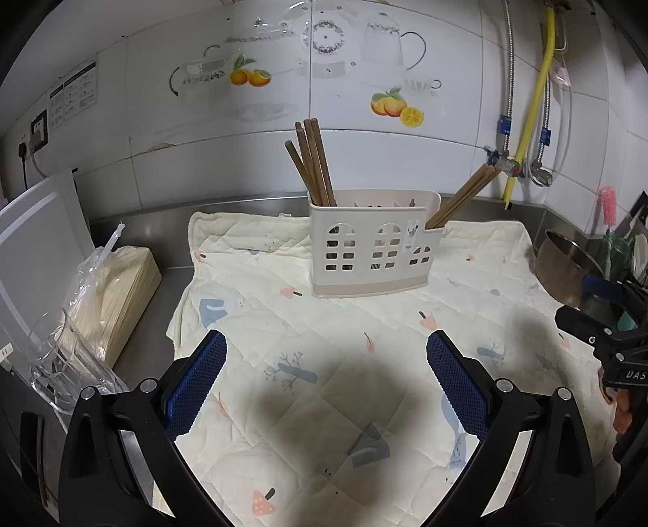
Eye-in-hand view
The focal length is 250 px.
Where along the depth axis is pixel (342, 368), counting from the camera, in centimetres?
26.5 centimetres
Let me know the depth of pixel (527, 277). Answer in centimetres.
40.2 centimetres
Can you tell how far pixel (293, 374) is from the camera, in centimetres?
25.5 centimetres
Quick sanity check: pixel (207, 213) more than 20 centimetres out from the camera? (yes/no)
Yes
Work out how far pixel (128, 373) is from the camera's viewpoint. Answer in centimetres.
22.8 centimetres
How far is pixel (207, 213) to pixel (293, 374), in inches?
10.8 inches
